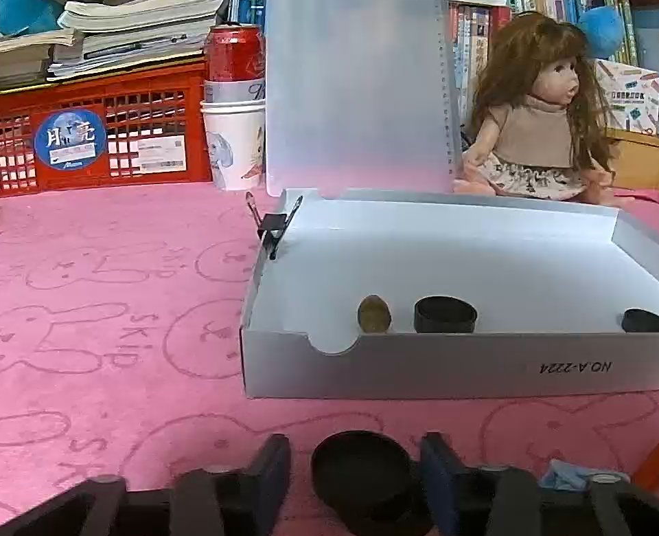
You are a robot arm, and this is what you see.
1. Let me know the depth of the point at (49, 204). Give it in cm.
52.7 cm
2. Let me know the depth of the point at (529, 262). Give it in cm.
35.9 cm
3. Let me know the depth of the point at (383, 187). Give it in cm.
55.1 cm
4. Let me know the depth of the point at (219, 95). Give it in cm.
51.2 cm
